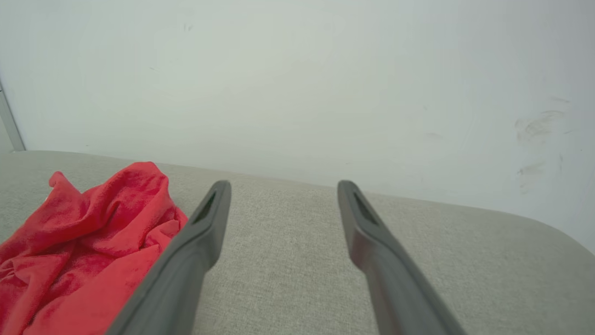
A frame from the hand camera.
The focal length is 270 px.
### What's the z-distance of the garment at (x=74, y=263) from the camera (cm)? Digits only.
23.9

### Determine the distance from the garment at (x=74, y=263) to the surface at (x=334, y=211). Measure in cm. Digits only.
30.5

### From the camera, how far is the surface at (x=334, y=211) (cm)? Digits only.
37.8

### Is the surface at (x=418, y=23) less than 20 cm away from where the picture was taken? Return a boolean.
False

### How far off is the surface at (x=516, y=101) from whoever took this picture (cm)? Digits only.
52.2

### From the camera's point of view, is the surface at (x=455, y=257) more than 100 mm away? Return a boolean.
True

